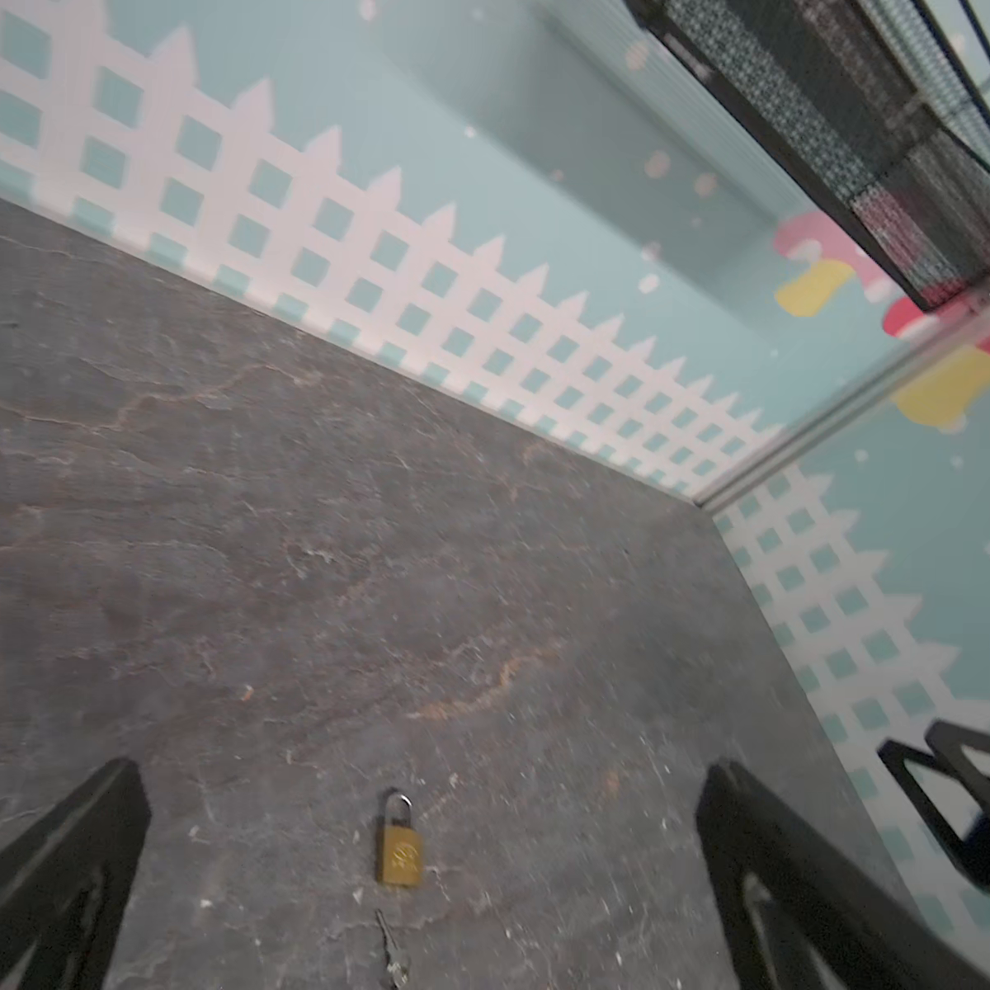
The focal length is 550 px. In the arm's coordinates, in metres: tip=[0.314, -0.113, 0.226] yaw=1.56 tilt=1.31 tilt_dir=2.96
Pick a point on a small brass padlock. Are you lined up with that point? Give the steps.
Small brass padlock: at (400, 840)
Going straight down, the gripper lands at: (118, 968)
Offset right in the image ≈ 0.125 m
Offset up in the image ≈ 0.056 m
Image right, in the arm's axes = (cos(yaw), sin(yaw)) = (cos(1.56), sin(1.56)) = (0.011, 1.000)
Image up, in the arm's axes = (-sin(yaw), cos(yaw)) = (-1.000, 0.011)
Move = offset right · image right + offset up · image up = 0.125 · (0.011, 1.000) + 0.056 · (-1.000, 0.011) = (-0.055, 0.126) m
Goal = tip + move = (0.314, -0.113) + (-0.055, 0.126) = (0.259, 0.013) m
Distance to move = √((-0.055)² + 0.126²) = 0.137 m
Lined up (within 0.02 m)? 0.137 ≥ 0.02, so no
